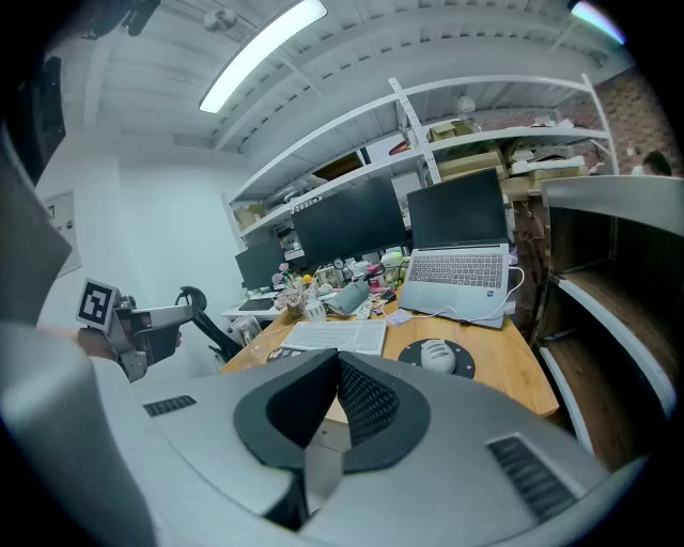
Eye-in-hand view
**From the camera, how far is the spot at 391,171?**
1.101 m

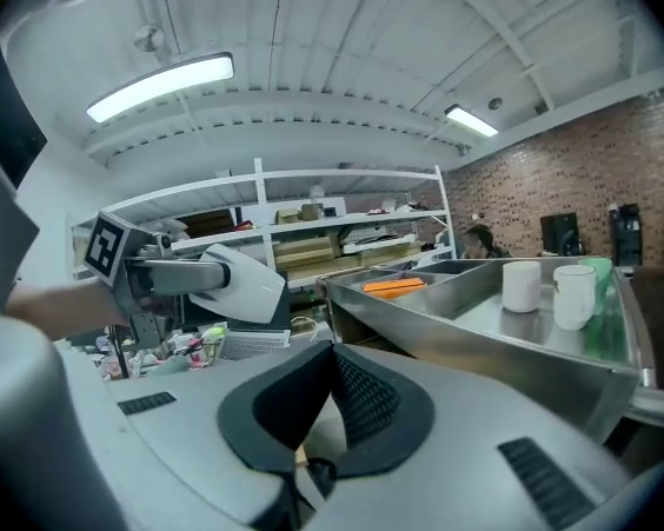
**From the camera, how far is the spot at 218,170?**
1.746 m

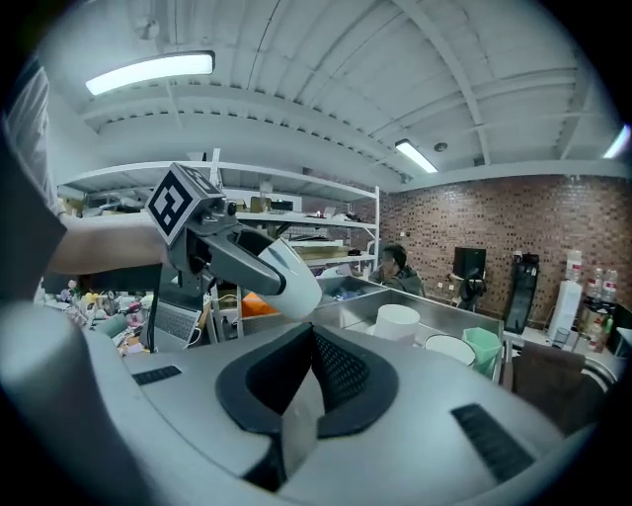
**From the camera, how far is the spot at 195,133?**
1.243 m

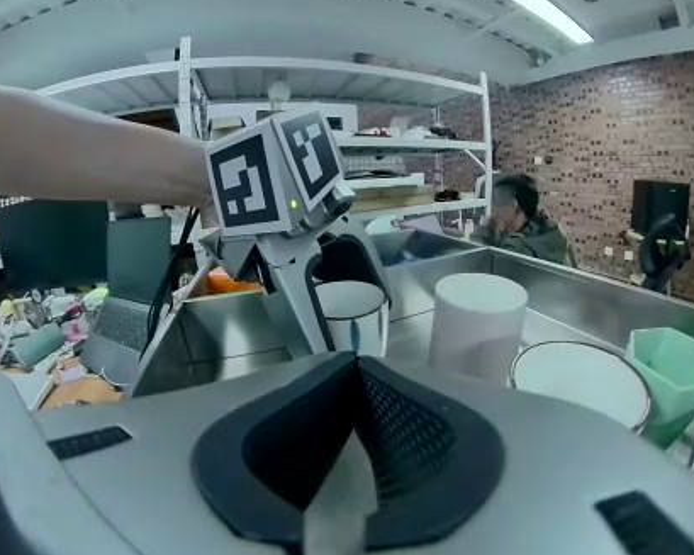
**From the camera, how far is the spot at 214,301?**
0.267 m

